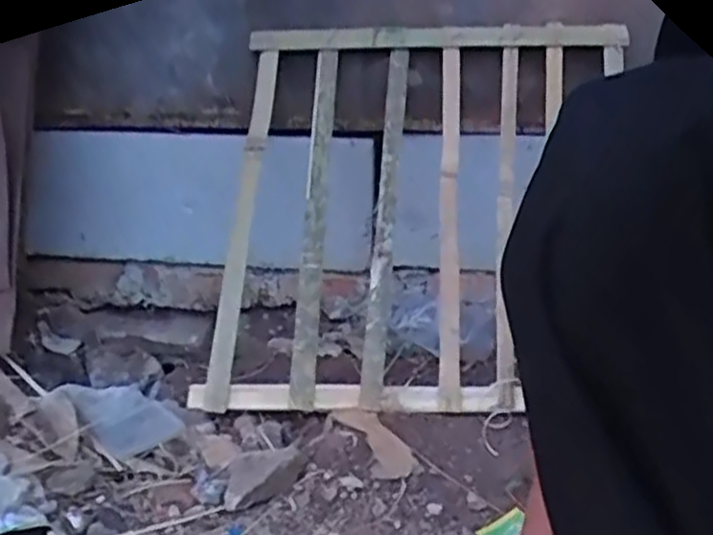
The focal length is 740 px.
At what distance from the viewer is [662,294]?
216 millimetres

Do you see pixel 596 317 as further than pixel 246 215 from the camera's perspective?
No

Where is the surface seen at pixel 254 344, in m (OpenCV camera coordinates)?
(-0.157, 0.118, 1.142)

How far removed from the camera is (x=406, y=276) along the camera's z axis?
1.106 meters

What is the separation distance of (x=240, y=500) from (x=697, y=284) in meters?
0.574

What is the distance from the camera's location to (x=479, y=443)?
31.30 inches

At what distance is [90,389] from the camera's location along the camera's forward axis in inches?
37.38

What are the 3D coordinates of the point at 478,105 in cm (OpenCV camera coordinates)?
(16.5, -21.8, 100.6)

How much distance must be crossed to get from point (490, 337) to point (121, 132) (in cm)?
58.8

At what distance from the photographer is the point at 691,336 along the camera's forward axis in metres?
0.213

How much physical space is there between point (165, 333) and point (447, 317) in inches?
19.87

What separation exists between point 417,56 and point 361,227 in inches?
10.24

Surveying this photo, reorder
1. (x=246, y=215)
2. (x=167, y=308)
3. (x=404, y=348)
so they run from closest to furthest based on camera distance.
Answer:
(x=246, y=215) < (x=404, y=348) < (x=167, y=308)

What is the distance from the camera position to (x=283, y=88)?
1023mm

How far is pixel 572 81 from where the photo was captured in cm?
95.5

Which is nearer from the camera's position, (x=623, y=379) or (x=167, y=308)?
(x=623, y=379)

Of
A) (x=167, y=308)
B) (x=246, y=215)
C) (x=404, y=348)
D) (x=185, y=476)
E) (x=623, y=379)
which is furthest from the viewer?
(x=167, y=308)

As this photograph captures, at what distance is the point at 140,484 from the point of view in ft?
2.448

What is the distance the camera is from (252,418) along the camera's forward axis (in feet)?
2.782

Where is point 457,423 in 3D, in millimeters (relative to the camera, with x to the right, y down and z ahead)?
(111, 171, 819)

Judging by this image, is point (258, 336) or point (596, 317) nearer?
point (596, 317)

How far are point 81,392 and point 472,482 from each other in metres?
0.505

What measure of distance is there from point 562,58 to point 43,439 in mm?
775
